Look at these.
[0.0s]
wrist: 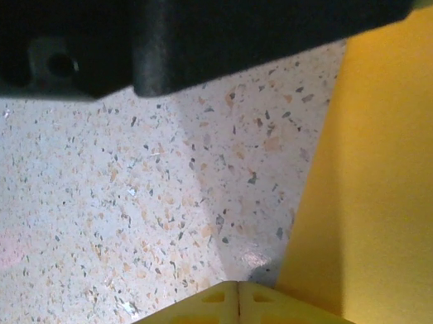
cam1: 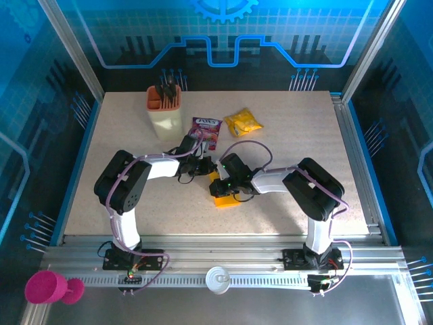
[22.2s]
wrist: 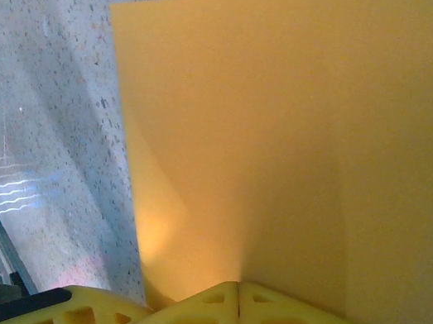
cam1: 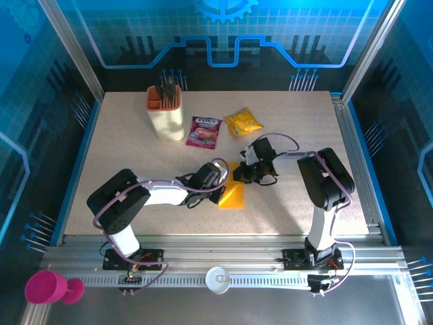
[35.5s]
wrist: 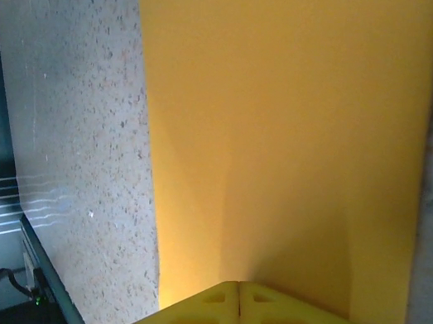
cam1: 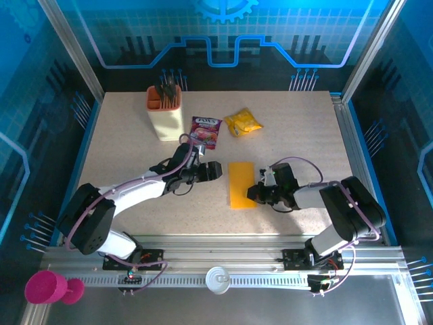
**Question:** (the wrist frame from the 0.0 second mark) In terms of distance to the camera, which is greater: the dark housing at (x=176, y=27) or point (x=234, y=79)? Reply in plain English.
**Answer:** Point (x=234, y=79), I'd say.

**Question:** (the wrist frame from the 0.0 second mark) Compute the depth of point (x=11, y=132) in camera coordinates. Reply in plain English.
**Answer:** Approximately 20.7 cm.

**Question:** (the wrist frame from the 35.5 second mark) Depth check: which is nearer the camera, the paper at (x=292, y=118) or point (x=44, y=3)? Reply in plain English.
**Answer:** The paper at (x=292, y=118), it seems.

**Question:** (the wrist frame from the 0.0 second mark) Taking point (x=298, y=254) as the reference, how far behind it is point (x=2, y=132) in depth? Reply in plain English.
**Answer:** About 13.5 cm.

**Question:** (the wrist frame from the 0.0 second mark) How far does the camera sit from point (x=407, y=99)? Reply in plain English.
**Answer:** Point (x=407, y=99) sits about 6.2 cm away.

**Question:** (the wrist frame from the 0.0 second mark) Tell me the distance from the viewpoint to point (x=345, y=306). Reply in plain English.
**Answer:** Around 7.1 cm.

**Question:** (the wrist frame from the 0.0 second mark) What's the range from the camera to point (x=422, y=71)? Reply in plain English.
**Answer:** The depth is 6.0 cm.

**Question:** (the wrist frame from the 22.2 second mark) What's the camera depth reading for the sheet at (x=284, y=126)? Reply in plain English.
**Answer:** Approximately 7.1 cm.

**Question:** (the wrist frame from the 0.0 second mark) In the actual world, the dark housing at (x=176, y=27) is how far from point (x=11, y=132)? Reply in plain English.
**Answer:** Approximately 21.1 cm.

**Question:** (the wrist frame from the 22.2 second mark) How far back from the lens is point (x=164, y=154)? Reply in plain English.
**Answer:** It's about 11.0 cm away.

